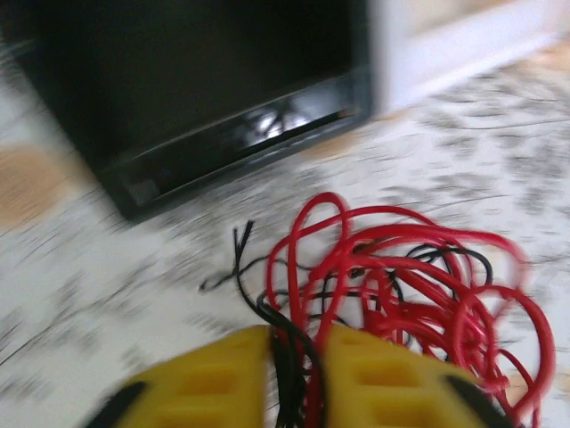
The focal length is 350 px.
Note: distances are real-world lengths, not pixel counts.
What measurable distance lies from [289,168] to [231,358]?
0.12 m

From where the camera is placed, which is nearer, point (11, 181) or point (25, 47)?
point (25, 47)

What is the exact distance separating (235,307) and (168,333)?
0.03m

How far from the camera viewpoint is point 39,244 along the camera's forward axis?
0.498 feet

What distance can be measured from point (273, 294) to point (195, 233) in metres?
0.05

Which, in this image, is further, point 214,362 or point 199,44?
point 199,44

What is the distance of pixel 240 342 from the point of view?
3.15 inches

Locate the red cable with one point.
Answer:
[401, 275]

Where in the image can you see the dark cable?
[237,271]

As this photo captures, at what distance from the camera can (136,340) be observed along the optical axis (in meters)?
0.15

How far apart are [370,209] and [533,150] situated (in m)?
0.11

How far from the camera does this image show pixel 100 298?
0.491 ft

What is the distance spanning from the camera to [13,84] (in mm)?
168

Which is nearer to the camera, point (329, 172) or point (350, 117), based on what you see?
point (350, 117)

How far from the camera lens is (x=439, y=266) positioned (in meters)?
0.15

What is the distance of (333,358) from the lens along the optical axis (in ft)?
0.23

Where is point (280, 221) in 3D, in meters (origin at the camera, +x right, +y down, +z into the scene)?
(-0.003, 0.003, 0.168)

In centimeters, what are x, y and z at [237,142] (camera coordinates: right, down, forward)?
(-2.0, -2.9, 13.9)

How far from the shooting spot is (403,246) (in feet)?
0.54
